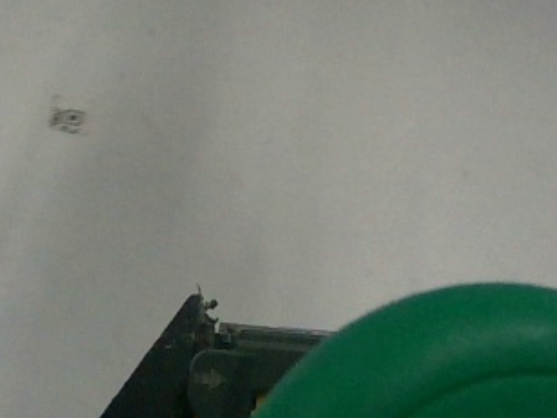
camera to the surface at <220, 130> distance pls
~0.314 m
how far away is the surface at <253, 260> from the camera in this shot
~0.281 m
Please tell me the depth of the surface at <507, 354> as seen from the camera.
~0.064 m
Camera distance of the surface at <237, 141>?
~0.313 m
Compared with the surface at <444, 51>, is the surface at <134, 251> closer to the camera?
yep
If you measured straight from the surface at <237, 141> to the surface at <134, 251> with a ruler, what would you get?
~0.069 m
